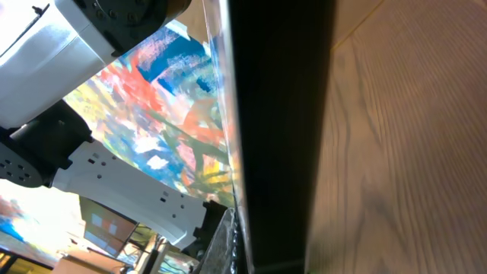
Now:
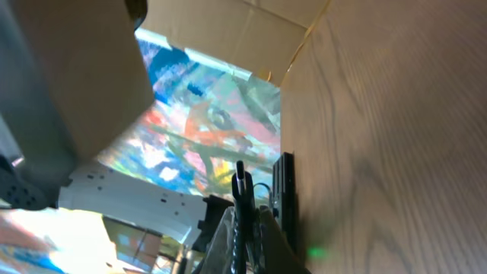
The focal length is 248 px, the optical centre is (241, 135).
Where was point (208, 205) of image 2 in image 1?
[207, 212]
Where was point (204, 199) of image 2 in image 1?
[204, 204]
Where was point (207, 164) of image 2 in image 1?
[198, 160]
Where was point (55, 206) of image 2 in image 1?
[49, 186]
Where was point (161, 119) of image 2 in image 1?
[162, 107]
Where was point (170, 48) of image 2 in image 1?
[189, 38]
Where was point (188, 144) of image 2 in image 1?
[183, 137]
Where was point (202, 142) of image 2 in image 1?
[198, 138]
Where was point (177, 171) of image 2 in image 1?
[166, 162]
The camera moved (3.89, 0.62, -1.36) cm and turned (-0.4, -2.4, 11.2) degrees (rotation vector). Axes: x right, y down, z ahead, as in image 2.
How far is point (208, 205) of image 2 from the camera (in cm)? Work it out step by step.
Same point in image 1: (207, 212)
Lens distortion: small
With the camera's turn undone = (207, 212) rotated by (0.4, 2.4, -11.2) degrees = (233, 214)
Disparity in x = 233 − 208 = 25 px
Pixels from centre = 233 − 241 = -8 px
Depth = (focal length × move right − pixels from centre × move ahead) ÷ disparity = (248 × 3.89 − (-8) × (-1.36)) ÷ 25 = (964.72 − 10.88) ÷ 25 = 953.84 ÷ 25 = 38.2 cm
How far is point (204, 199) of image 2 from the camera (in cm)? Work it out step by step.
Same point in image 1: (204, 204)
Lens distortion: small
With the camera's turn undone = (204, 204) rotated by (0.4, 2.4, -11.2) degrees = (228, 207)
Disparity in x = 228 − 204 = 24 px
Pixels from centre = 228 − 241 = -13 px
Depth = (focal length × move right − pixels from centre × move ahead) ÷ disparity = (248 × 3.89 − (-13) × (-1.36)) ÷ 24 = (964.72 − 17.68) ÷ 24 = 947.04 ÷ 24 = 39.5 cm
